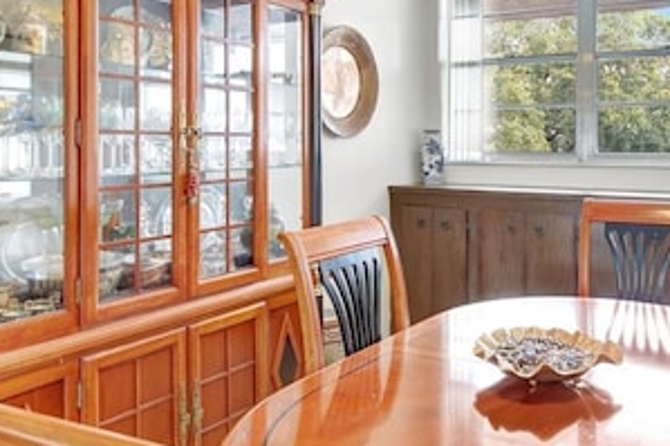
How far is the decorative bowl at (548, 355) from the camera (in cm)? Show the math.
Endpoints: (474, 355), (623, 355)
Physical size ~ 33.4 cm
Size in the image = 623 - 474 = 149 px
Focal length ~ 690 px
Depth = focal length * physical size / size in the image = 690 * 33.4 / 149 = 154.7 cm
